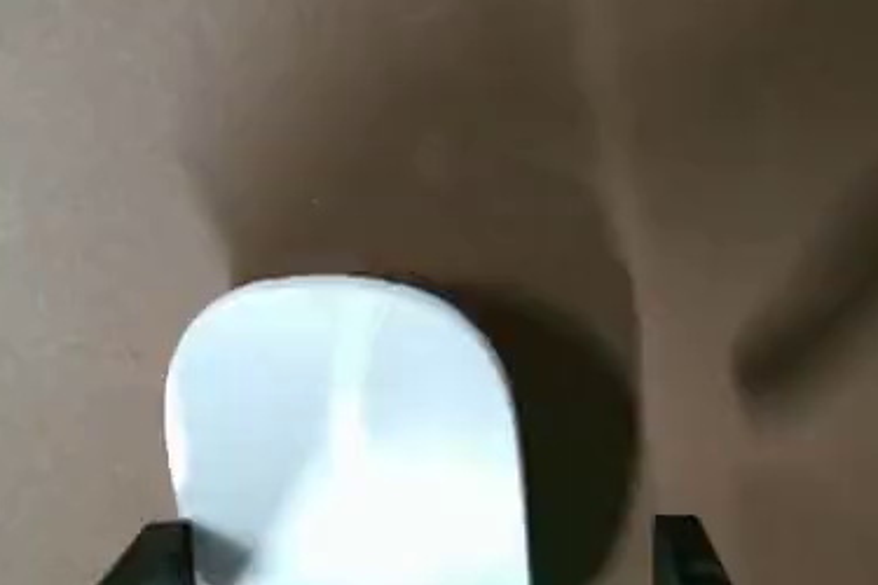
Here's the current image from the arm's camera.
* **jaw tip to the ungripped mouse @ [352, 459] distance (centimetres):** 2.7
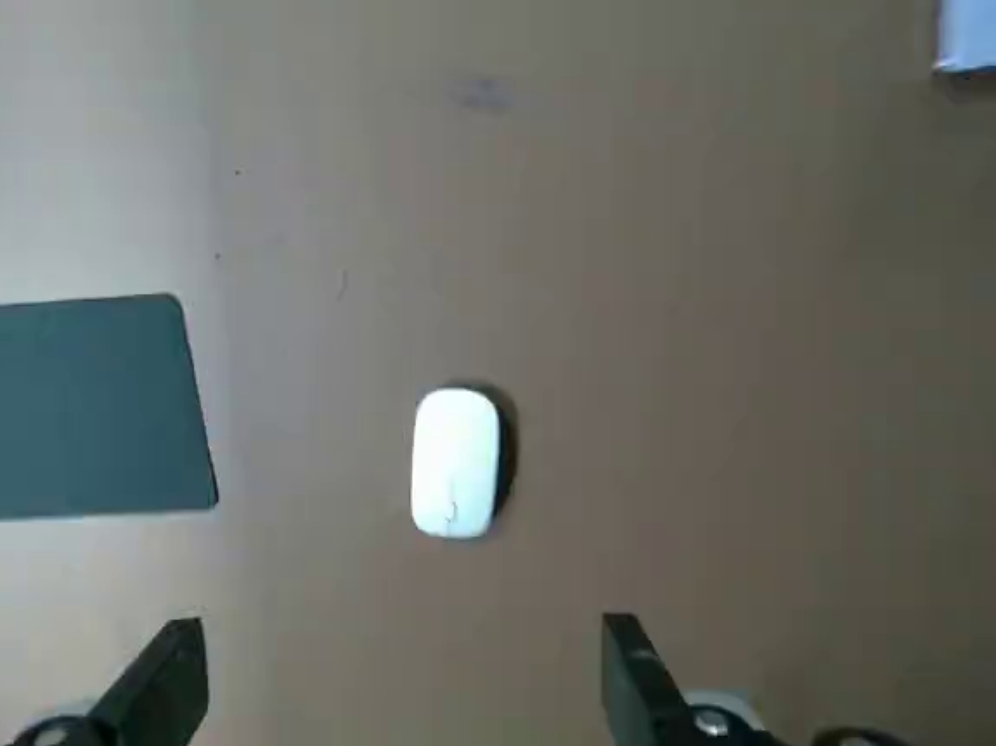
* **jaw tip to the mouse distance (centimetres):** 30.1
